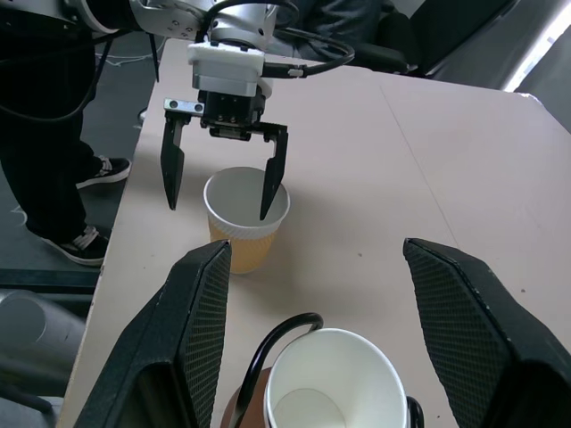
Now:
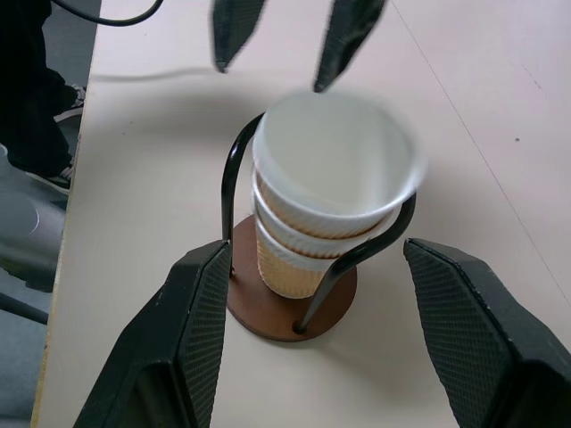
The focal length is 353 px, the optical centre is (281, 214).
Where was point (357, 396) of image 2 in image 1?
out of view
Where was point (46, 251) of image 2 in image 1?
[48, 359]
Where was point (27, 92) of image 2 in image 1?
[57, 167]
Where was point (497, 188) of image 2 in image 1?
hidden
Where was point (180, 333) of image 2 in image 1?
on the gripper
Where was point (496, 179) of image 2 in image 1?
hidden
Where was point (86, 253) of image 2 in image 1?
hidden
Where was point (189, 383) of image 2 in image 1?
on the gripper
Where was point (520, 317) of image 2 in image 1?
on the gripper
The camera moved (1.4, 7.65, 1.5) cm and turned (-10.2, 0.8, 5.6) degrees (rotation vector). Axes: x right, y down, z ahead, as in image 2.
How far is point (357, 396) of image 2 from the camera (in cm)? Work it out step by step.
In image 1: out of view, so can't triangulate
Depth by eye: about 23.4 cm
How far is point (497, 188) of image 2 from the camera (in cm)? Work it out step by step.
In image 1: hidden, so can't triangulate
Depth by eye: about 35.5 cm
